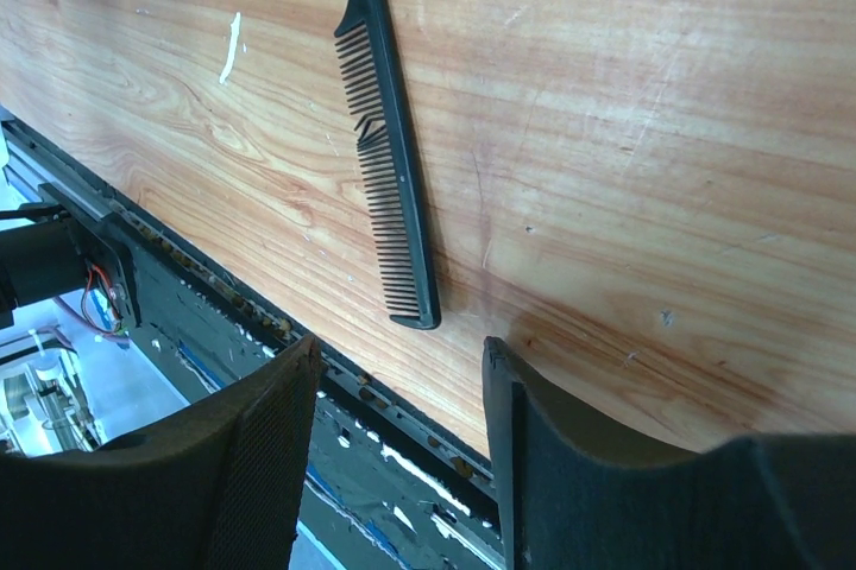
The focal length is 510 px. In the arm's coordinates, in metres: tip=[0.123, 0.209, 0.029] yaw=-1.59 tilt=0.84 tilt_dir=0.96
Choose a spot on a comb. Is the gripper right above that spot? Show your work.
Comb: pixel (366, 42)
Where the gripper would land: (450, 322)
Offset right in the picture ≈ -0.032 m
Offset up in the picture ≈ 0.081 m
Picture right, in the arm's axes = (cos(yaw), sin(yaw)) = (cos(-1.59), sin(-1.59)) = (-0.019, -1.000)
Picture up, in the arm's axes = (-sin(yaw), cos(yaw)) = (1.000, -0.019)
Move = offset right · picture right + offset up · picture up = -0.032 · (-0.019, -1.000) + 0.081 · (1.000, -0.019) = (0.082, 0.030) m
New position = tip + move = (0.123, 0.209) + (0.082, 0.030) = (0.205, 0.239) m
Length of the move = √(0.082² + 0.030²) = 0.087 m
Lined up (within 0.02 m)? 0.087 ≥ 0.02, so no
